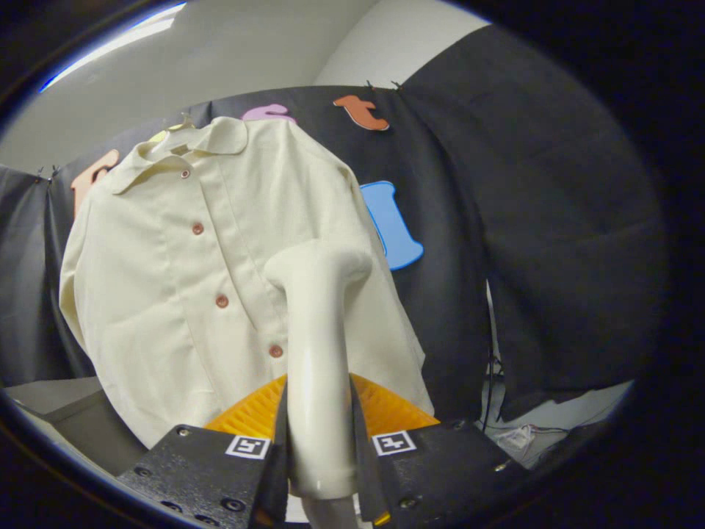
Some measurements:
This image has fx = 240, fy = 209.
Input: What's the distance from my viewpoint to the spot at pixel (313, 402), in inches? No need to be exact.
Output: 4
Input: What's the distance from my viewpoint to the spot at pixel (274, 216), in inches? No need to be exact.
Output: 11
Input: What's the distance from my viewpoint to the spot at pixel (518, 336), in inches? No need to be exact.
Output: 29
